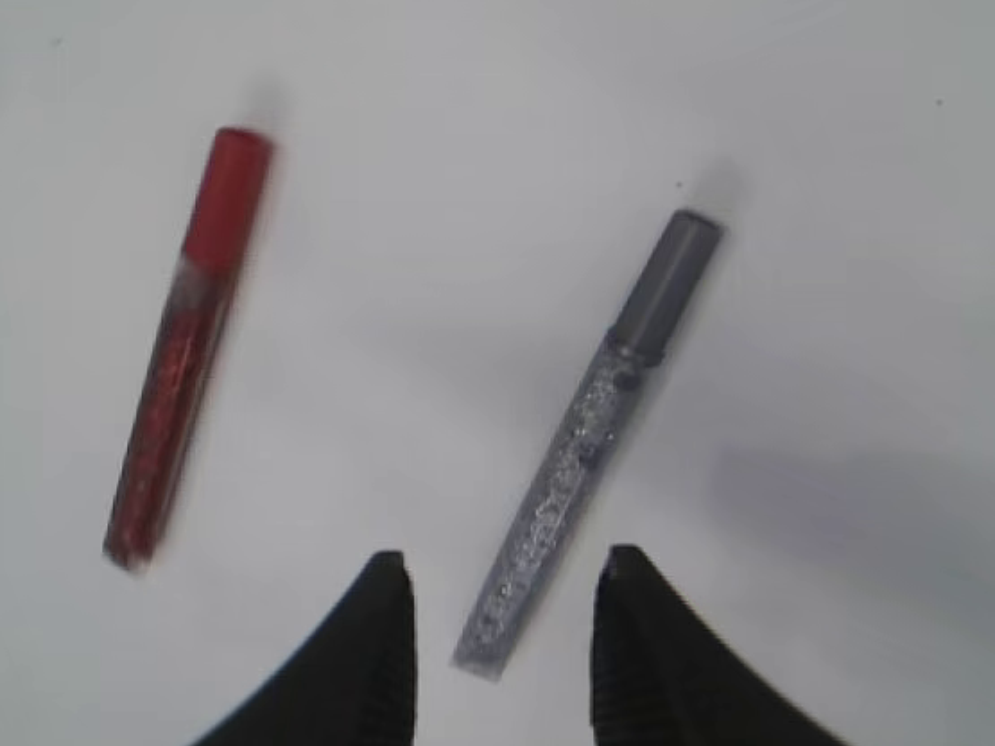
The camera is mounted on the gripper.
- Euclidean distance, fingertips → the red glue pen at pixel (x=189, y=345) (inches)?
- approx. 5.4 in
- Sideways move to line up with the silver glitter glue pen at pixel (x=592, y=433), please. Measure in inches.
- right: 0.9 in
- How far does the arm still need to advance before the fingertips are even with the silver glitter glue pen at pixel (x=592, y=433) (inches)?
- approx. 3.0 in
